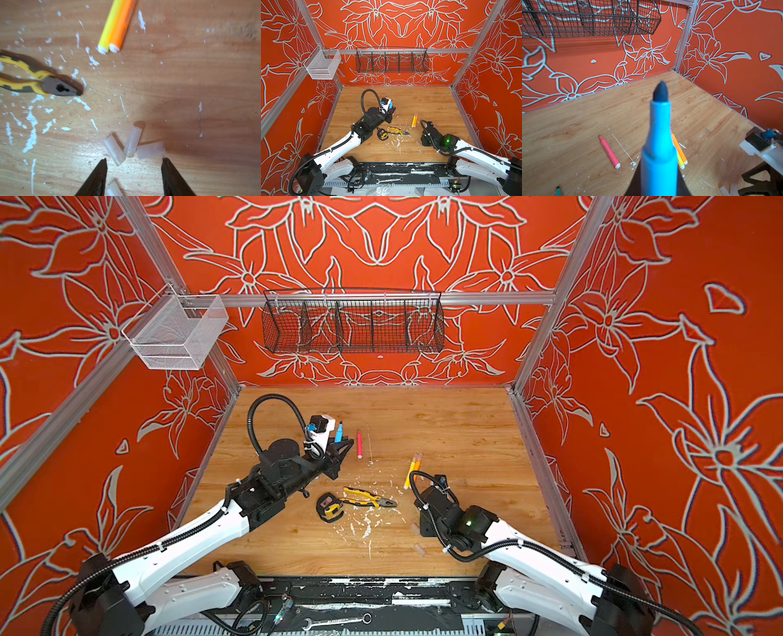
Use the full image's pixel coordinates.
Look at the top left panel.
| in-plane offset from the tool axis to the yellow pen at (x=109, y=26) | Left: 0.032 metres / up: 0.100 metres |
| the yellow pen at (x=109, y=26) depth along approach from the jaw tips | 0.124 metres |
